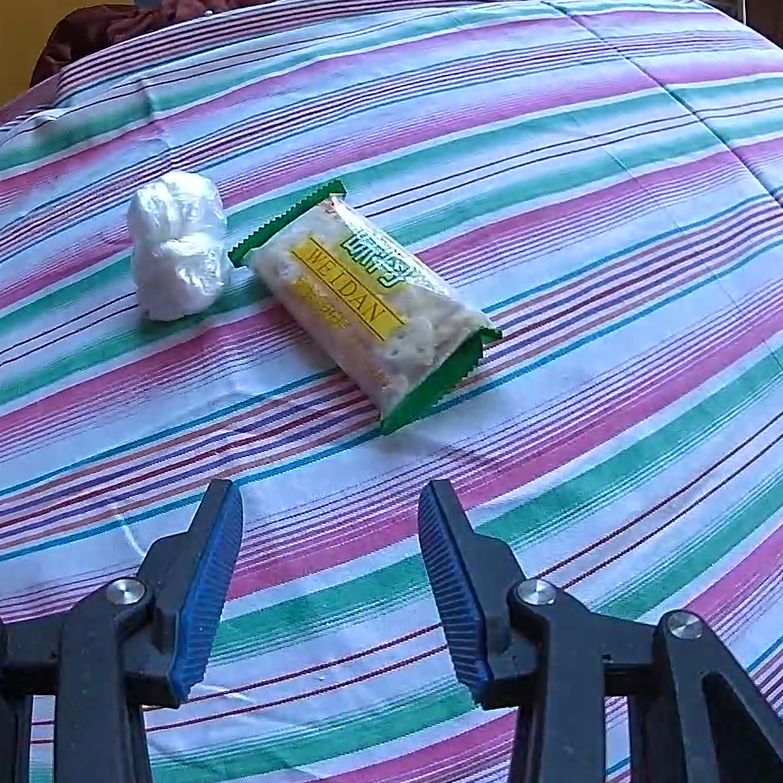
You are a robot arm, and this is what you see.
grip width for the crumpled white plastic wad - 4.3 cm.
